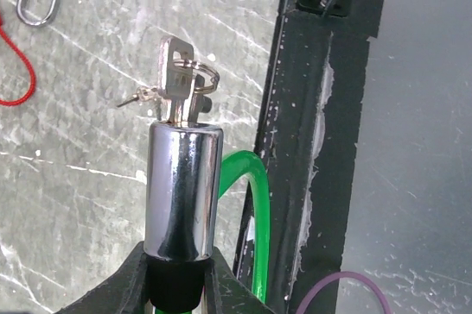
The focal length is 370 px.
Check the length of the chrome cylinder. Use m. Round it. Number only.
0.04

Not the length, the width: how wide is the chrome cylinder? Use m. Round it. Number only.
0.02

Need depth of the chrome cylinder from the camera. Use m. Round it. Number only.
0.10

